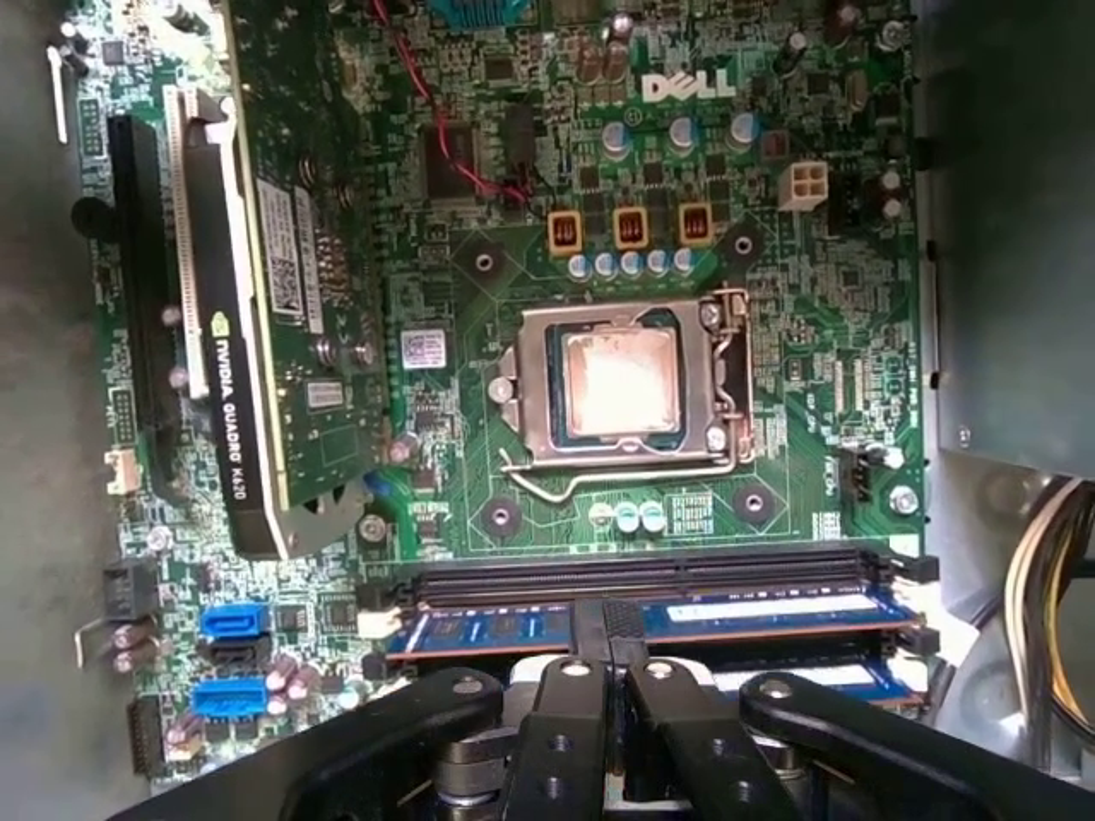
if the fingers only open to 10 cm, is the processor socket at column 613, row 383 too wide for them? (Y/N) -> N
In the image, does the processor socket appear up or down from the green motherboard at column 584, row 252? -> down
